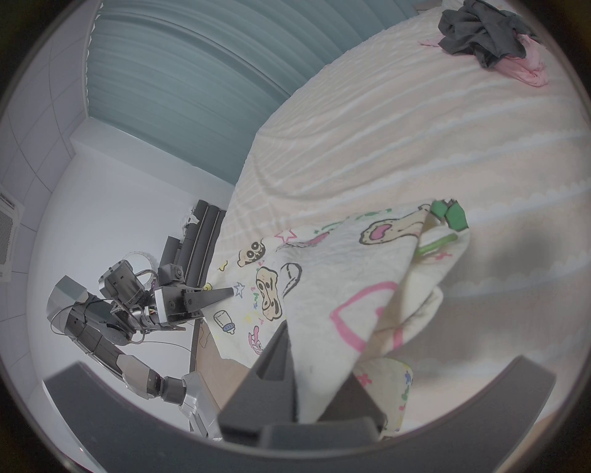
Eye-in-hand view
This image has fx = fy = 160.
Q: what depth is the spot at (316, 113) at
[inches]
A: 19 inches
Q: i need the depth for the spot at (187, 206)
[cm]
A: 195 centimeters
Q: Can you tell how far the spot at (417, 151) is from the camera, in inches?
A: 7 inches
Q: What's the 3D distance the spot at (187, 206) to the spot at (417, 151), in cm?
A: 247 centimeters
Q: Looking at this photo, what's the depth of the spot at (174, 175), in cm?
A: 180 centimeters
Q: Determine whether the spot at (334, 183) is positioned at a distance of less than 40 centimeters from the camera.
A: yes
